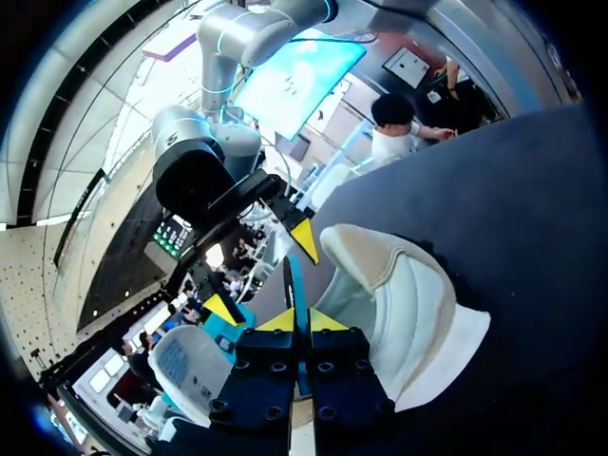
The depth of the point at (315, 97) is 1.31m.
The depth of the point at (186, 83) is 3.62m.
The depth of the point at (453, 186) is 0.20m.
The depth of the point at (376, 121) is 0.98m.
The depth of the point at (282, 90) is 1.31m.
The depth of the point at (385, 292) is 0.08m.
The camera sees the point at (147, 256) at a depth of 5.60m.
